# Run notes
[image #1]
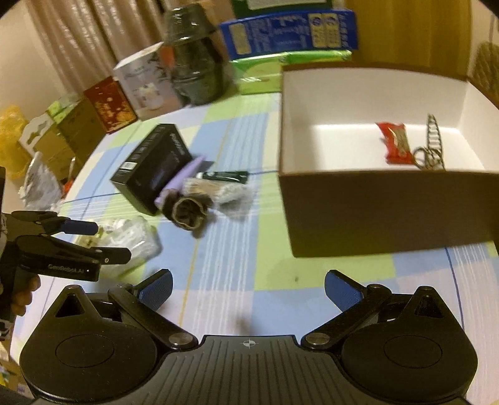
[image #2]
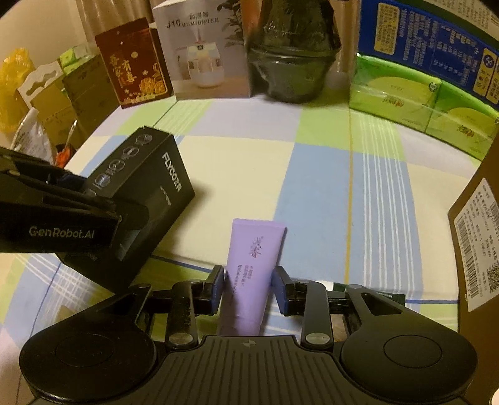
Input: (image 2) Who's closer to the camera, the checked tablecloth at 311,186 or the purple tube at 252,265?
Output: The purple tube.
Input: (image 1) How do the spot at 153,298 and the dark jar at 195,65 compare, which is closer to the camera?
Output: The spot at 153,298.
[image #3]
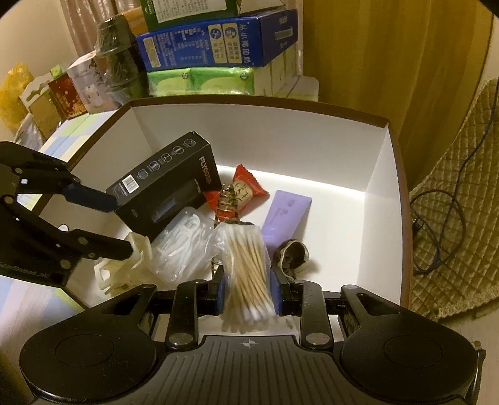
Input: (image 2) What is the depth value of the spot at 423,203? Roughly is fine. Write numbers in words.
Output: Twenty centimetres.
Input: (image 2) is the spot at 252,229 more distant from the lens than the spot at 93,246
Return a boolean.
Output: True
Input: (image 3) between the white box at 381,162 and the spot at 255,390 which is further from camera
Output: The white box at 381,162.
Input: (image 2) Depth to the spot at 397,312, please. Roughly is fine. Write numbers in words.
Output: Seven centimetres.
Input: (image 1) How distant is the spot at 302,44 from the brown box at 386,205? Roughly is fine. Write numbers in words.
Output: Forty-one centimetres.
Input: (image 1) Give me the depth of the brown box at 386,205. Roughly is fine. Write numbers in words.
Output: Sixteen centimetres.
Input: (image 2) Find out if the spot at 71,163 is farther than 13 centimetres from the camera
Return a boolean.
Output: True
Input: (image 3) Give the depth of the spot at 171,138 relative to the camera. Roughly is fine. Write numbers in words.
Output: Thirty-two centimetres.
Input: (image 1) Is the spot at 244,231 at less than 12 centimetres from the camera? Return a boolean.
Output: False
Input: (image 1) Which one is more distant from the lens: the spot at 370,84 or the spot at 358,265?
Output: The spot at 370,84.
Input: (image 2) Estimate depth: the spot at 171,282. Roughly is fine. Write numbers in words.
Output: Eighteen centimetres.
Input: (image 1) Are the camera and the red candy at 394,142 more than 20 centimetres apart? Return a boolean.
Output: True
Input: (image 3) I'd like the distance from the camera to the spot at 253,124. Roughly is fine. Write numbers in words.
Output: Twenty-six centimetres.
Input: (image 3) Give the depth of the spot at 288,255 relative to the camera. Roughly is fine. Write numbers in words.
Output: Twenty centimetres.
